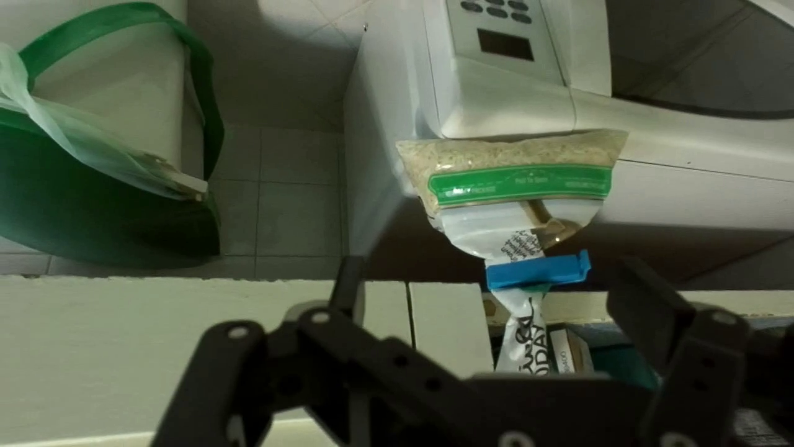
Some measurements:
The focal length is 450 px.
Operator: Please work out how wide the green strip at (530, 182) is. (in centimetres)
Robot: 1.8 cm
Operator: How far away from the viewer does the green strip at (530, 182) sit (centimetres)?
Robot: 25.6 cm
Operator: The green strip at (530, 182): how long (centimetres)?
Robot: 10.7 cm
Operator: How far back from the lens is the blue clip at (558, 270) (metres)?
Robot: 0.261 m
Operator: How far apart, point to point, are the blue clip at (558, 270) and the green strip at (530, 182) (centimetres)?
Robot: 5.4 cm
